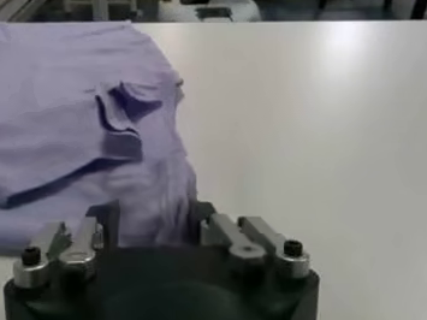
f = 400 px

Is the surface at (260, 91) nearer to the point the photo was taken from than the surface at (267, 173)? no
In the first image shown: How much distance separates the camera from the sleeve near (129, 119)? 29.8 centimetres
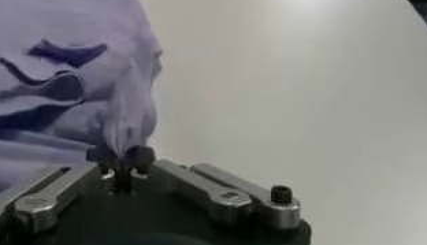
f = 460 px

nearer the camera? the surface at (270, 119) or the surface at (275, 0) the surface at (270, 119)
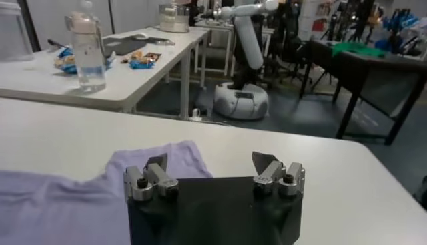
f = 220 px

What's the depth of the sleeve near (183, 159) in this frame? 39.3 centimetres
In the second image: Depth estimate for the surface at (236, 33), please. 40.4 centimetres
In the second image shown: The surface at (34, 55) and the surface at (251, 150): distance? 16.6 centimetres
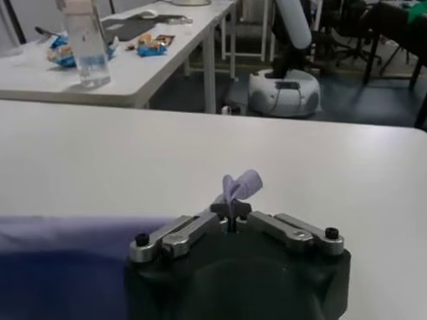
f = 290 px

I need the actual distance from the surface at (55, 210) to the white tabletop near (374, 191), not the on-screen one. 40.7 centimetres
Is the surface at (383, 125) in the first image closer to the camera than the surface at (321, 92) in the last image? yes
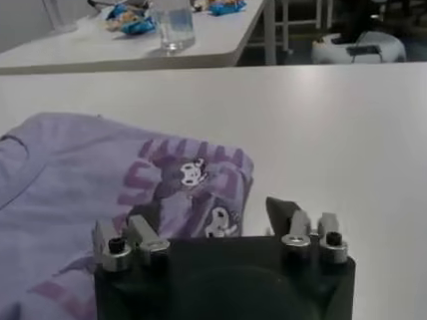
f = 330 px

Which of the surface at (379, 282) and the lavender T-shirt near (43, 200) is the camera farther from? the lavender T-shirt near (43, 200)
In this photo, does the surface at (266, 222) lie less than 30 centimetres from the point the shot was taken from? yes
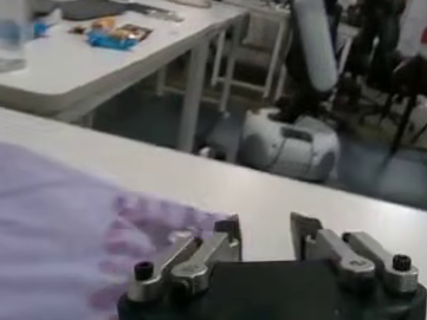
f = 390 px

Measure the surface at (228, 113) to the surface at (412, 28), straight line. 291.8 centimetres
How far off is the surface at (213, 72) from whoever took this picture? 382.3 centimetres
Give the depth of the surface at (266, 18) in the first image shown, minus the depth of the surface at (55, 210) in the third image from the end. 240.0 centimetres
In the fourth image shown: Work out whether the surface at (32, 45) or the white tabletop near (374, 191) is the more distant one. the surface at (32, 45)
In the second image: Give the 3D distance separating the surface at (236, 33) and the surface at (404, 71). 14.6 centimetres
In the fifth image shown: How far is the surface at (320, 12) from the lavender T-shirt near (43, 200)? 361.1 centimetres
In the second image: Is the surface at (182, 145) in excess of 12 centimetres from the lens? yes
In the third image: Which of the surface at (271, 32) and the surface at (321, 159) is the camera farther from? the surface at (271, 32)
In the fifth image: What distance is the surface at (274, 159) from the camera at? 30.0 centimetres
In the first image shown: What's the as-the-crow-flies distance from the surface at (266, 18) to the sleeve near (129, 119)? 267.4 centimetres
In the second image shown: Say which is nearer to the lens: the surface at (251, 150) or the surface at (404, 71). the surface at (251, 150)
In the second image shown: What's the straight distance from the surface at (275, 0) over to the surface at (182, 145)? 23.3 centimetres
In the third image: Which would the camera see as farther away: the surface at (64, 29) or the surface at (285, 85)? the surface at (285, 85)
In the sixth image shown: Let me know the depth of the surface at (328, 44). 193.4 centimetres
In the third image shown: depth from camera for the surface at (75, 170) 34.6 centimetres
